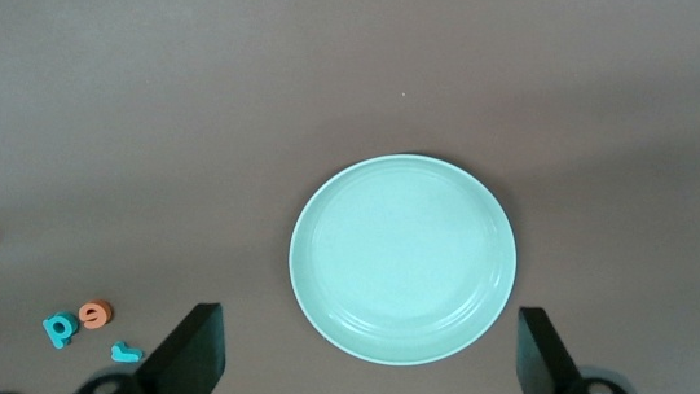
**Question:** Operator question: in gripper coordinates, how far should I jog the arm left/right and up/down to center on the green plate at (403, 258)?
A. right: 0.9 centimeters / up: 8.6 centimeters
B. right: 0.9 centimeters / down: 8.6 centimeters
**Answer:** B.

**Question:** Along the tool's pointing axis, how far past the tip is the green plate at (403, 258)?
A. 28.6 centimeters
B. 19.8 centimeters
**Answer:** A.

